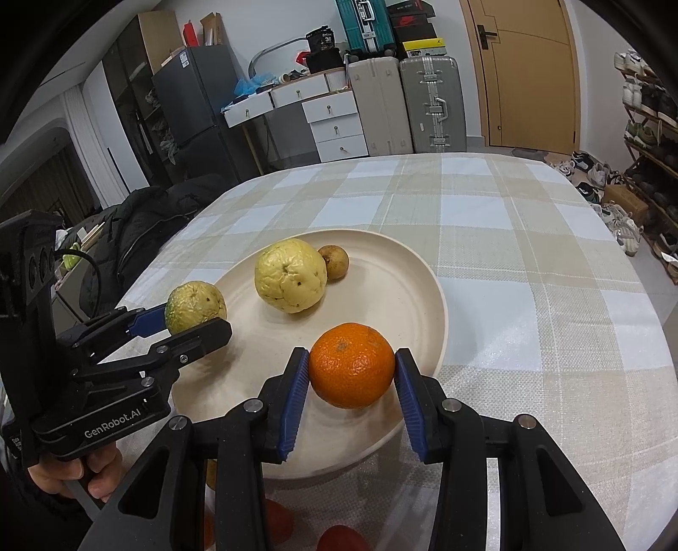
To bring the camera into contact with one of the brown fruit near column 335, row 257 or the orange near column 351, row 366, which needs less travel?
(A) the orange
(B) the brown fruit
Answer: A
If this photo were flipped upside down, would the orange near column 351, row 366 appear above the yellow wrinkled fruit near column 290, row 272?
(A) yes
(B) no
Answer: A
